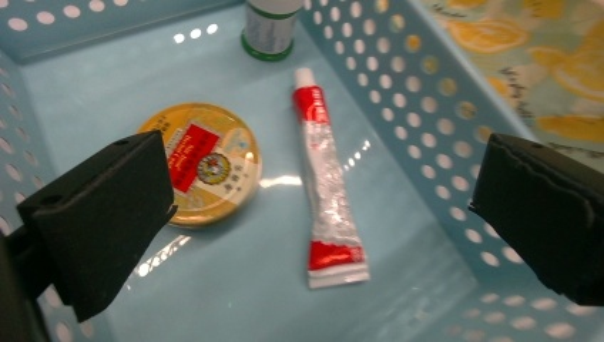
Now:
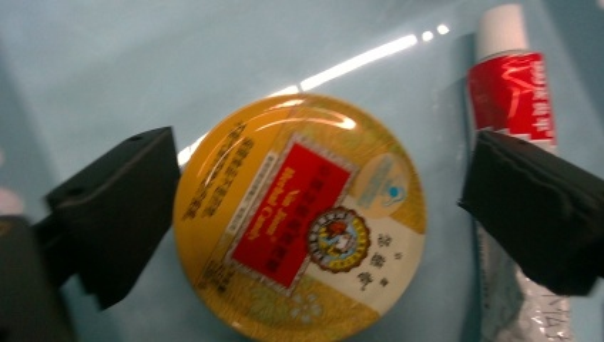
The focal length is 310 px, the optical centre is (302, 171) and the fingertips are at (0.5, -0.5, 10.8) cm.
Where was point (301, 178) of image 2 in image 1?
[194, 139]
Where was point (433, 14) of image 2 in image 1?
[277, 75]
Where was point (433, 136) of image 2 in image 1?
[279, 130]
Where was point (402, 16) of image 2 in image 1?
[259, 76]
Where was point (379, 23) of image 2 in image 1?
[248, 79]
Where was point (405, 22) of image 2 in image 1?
[262, 78]
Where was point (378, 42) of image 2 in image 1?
[247, 87]
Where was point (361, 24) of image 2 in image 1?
[238, 80]
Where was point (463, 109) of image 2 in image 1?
[295, 118]
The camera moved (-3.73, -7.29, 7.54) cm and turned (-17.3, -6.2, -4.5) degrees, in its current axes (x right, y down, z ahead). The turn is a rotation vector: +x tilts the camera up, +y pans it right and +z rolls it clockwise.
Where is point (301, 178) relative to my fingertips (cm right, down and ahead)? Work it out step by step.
Same point in image 1: (194, 139)
Lens distortion: small
Corrected for the turn = (194, 139) rotated by (17.3, 6.2, 4.5) degrees = (230, 33)
Shift in y = 33 − 178 = -145 px
Pixels from centre = 33 − 171 = -138 px
Depth = (focal length × move down − pixels from centre × move ahead) / shift = (310 × (-7.29) − (-138) × 7.54) / (-145) = (-2259.9 − (-1040.52)) / (-145) = -1219.38 / (-145) = 8.4 cm
Right of the camera = (x − centre x) × depth / focal length = (301 − 302) × 8.4 / 310 = 0.0 cm
Down from the camera = (y − centre y) × depth / focal length = (178 − 171) × 8.4 / 310 = 0.2 cm
Offset = (right, down, depth) − fingertips = (0.0, 0.2, 8.4) − (0.5, -0.5, 10.8) = (-0.5, 0.7, -2.4) cm
Would the fingertips close on that exact spot? yes
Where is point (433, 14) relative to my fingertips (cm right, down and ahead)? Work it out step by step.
Same point in image 1: (277, 75)
Lens distortion: small
Corrected for the turn = (277, 75) rotated by (17.3, 6.2, 4.5) degrees = (322, -42)
Shift in x = 322 − 433 = -111 px
Pixels from centre = 322 − 302 = 20 px
Depth = (focal length × move right − pixels from centre × move ahead) / shift = (310 × (-3.73) − 20 × 7.54) / (-111) = (-1156.3 − 150.8) / (-111) = -1307.1 / (-111) = 11.8 cm
Right of the camera = (x − centre x) × depth / focal length = (433 − 302) × 11.8 / 310 = 5.0 cm
Down from the camera = (y − centre y) × depth / focal length = (14 − 171) × 11.8 / 310 = -6.0 cm
Offset = (right, down, depth) − fingertips = (5.0, -6.0, 11.8) − (0.5, -0.5, 10.8) = (4.5, -5.5, 1.0) cm
Would the fingertips close on that exact spot? no
